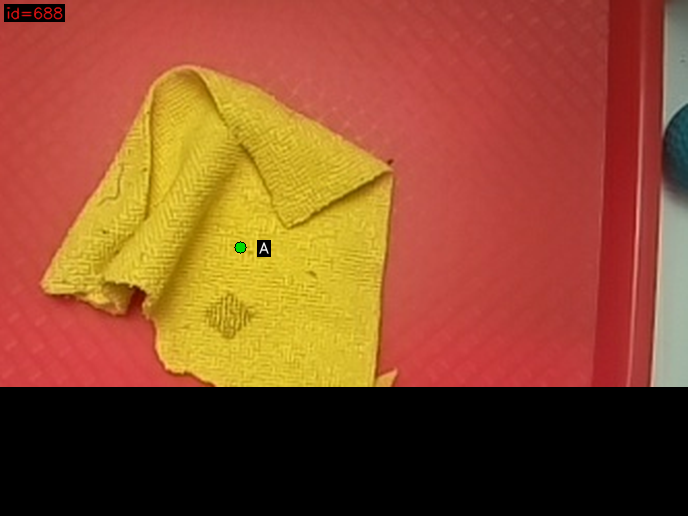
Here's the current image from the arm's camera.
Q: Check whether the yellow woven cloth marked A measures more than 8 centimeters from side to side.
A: Yep.
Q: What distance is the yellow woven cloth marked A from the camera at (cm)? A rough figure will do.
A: ~29 centimeters.
